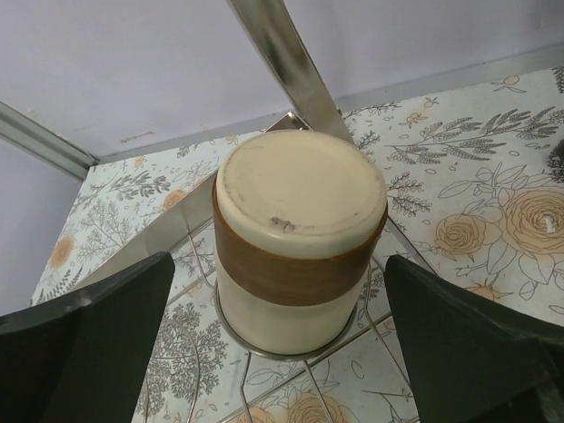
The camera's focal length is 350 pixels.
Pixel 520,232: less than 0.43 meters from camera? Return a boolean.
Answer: True
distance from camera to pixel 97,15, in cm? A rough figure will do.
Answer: 29 centimeters.
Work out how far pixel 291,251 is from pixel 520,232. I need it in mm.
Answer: 147 millimeters.
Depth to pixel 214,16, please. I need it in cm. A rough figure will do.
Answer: 27 centimeters.
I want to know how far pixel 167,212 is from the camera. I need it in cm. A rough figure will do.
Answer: 23 centimeters.
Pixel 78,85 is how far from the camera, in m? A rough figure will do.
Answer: 0.37 meters.
